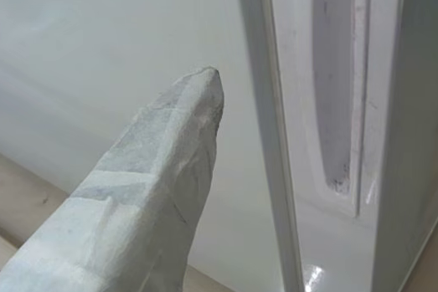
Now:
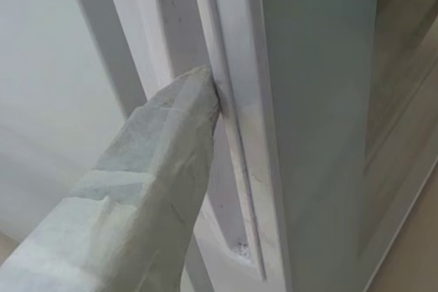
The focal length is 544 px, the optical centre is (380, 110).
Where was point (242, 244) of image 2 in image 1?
[338, 181]
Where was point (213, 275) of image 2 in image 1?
[303, 217]
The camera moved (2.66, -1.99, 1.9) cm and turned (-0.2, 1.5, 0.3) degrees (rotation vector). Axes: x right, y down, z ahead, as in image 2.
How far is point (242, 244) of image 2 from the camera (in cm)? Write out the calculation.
In image 1: (338, 181)
Lens distortion: small
Corrected for the turn = (338, 181) rotated by (0.2, -1.5, -0.3) degrees = (324, 179)
Shift in x = 324 - 242 = 82 px
Pixels from centre = 324 - 380 = -56 px
Depth = (focal length * move right - pixels from centre * move ahead) / shift = (544 * 2.66 - (-56) * 1.9) / 82 = (1447.04 - (-106.4)) / 82 = 1553.44 / 82 = 18.9 cm
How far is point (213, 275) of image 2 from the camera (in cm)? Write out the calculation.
In image 1: (303, 217)
Lens distortion: small
Corrected for the turn = (303, 217) rotated by (0.2, -1.5, -0.3) degrees = (289, 216)
Shift in x = 289 - 213 = 76 px
Pixels from centre = 289 - 380 = -91 px
Depth = (focal length * move right - pixels from centre * move ahead) / shift = (544 * 2.66 - (-91) * 1.9) / 76 = (1447.04 - (-172.9)) / 76 = 1619.94 / 76 = 21.3 cm
